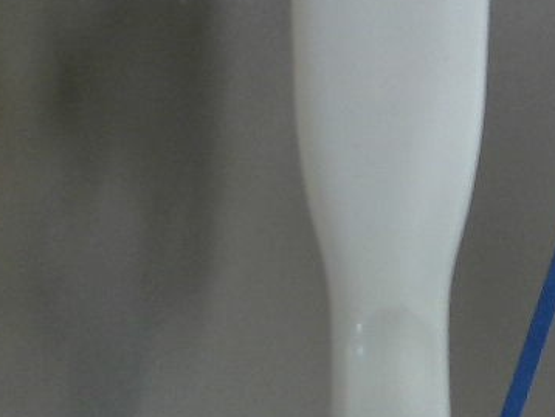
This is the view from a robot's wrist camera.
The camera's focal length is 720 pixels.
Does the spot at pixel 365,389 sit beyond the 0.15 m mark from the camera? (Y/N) N
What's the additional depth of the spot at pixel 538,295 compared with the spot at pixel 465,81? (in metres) roughly 0.207 m
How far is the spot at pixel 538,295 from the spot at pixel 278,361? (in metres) roughly 0.120 m
